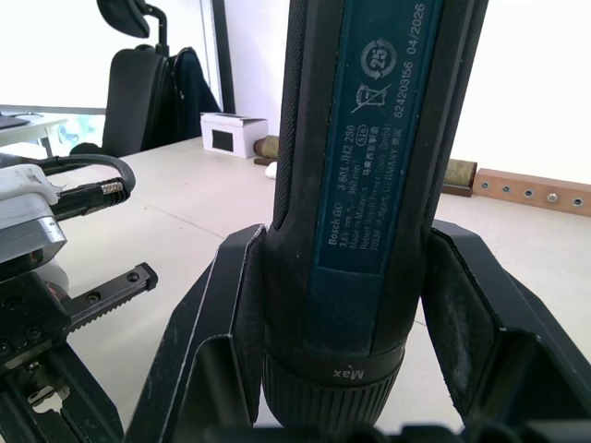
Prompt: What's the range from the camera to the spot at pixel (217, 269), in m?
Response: Its depth is about 0.07 m.

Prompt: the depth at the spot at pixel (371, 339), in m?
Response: About 0.08 m.

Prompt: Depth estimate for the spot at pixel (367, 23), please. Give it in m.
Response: Roughly 0.06 m from the viewpoint.

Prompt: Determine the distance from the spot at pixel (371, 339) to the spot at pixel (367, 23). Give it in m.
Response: roughly 0.06 m

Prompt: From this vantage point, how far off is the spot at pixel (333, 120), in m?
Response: Around 0.07 m.

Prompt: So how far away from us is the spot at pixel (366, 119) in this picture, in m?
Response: About 0.06 m from the camera.

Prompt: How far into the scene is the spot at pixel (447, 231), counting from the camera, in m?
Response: 0.08 m.

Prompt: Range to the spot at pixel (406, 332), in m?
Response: I'd say 0.09 m.

